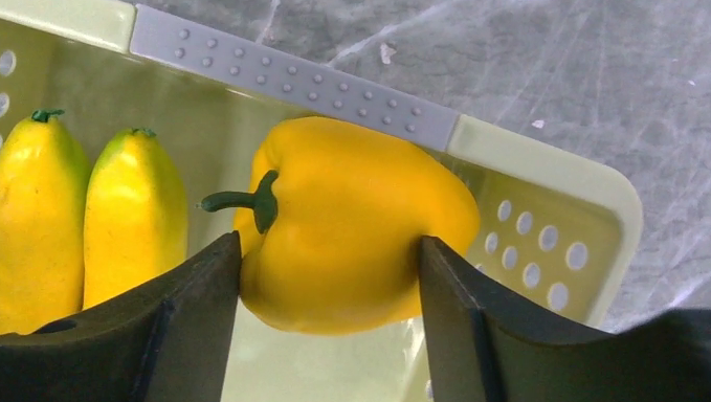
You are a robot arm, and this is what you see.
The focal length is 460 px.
Report the depth value at the spot at pixel x=87, y=326. [inches] Round it. Return JSON. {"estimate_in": 3}
From this vantage point, how far off is the spot at pixel x=505, y=168, in inches? Round it. Return JSON. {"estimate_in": 5}
Which is the more distant of the spot at pixel x=178, y=299 and the spot at pixel x=498, y=230? Return JSON. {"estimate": "spot at pixel x=498, y=230"}
Estimate the distance that separates the spot at pixel x=228, y=91 and the spot at pixel x=505, y=168. [inches] Round it. Return JSON. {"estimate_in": 5}
